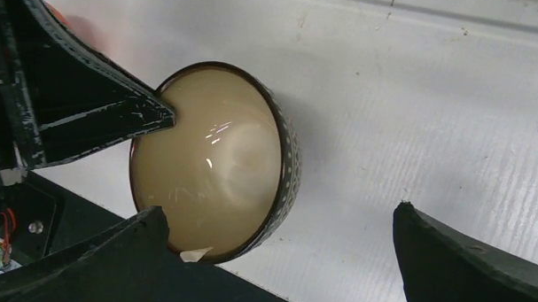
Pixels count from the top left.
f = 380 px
After a 5 centimetres push forward along its pointing axis, is the end effector still shy of the brown bowl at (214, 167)?
A) Yes
B) No
Answer: A
Tell me whether the brown bowl is left or right of the end effector.
A) left
B) right
Answer: A
